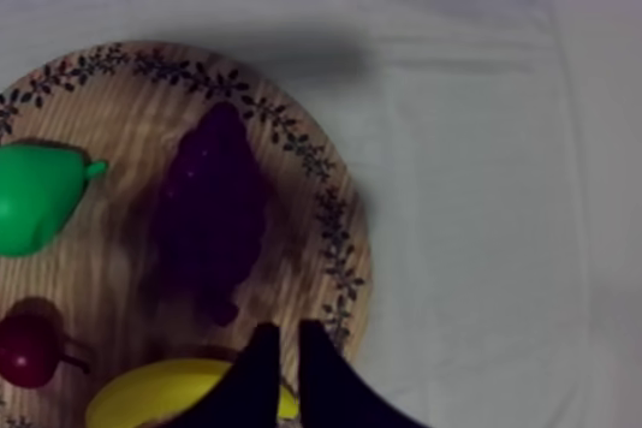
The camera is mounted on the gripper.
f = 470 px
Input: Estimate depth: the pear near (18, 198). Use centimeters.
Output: approximately 21 cm
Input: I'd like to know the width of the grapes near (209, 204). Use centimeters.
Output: approximately 6 cm
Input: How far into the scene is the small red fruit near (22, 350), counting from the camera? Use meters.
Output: approximately 0.23 m
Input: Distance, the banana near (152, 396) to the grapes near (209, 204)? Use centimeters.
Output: approximately 12 cm
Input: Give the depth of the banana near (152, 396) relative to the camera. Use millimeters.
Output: approximately 256 mm
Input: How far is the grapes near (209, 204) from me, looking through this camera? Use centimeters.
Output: approximately 25 cm
